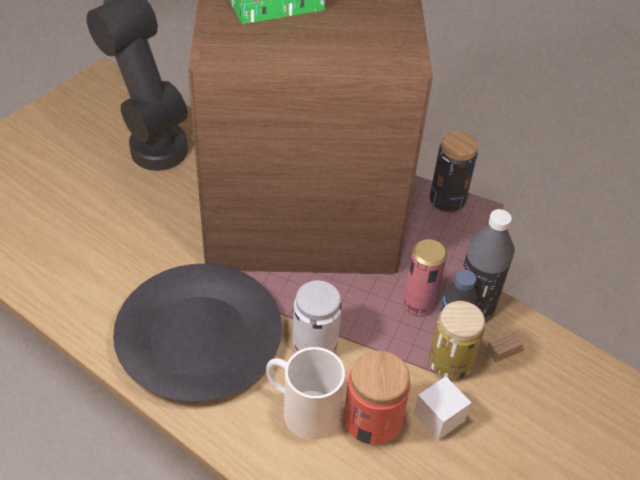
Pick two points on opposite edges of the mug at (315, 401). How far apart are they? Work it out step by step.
Real span ≈ 13.0 cm
Opposite edges: (299, 351), (326, 435)
Span in the image = sqrt((326 - 299)^2 + (435 - 351)^2) = 88 px
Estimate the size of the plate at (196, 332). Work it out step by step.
Real span ≈ 25.6 cm
Opposite edges: (113, 332), (281, 332)
Span in the image = 281 - 113 = 168 px
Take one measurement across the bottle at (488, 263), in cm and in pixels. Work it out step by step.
Real span ≈ 6.5 cm
Opposite edges: (466, 256), (508, 270)
Span in the image = sqrt((508 - 466)^2 + (270 - 256)^2) = 44 px
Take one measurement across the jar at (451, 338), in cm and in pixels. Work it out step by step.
Real span ≈ 6.6 cm
Opposite edges: (434, 333), (478, 347)
Span in the image = sqrt((478 - 434)^2 + (347 - 333)^2) = 46 px
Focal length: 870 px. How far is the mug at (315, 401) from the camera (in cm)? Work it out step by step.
Depth = focal length * real span / span in the image = 870 * 13.0 / 88 = 128.5 cm
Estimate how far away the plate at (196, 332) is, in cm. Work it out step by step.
Depth = focal length * real span / span in the image = 870 * 25.6 / 168 = 132.6 cm
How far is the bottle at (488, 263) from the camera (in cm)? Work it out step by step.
Depth = focal length * real span / span in the image = 870 * 6.5 / 44 = 128.5 cm
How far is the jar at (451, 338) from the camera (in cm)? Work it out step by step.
Depth = focal length * real span / span in the image = 870 * 6.6 / 46 = 124.8 cm
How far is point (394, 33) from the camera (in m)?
1.209
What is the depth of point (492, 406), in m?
1.298
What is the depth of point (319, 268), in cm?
143.9
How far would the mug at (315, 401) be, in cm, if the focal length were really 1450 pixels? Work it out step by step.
Depth = focal length * real span / span in the image = 1450 * 13.0 / 88 = 214.2 cm
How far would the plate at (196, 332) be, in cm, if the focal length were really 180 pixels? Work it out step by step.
Depth = focal length * real span / span in the image = 180 * 25.6 / 168 = 27.4 cm
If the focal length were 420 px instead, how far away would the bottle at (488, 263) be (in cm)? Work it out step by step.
Depth = focal length * real span / span in the image = 420 * 6.5 / 44 = 62.0 cm
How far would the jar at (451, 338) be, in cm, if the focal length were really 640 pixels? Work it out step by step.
Depth = focal length * real span / span in the image = 640 * 6.6 / 46 = 91.8 cm
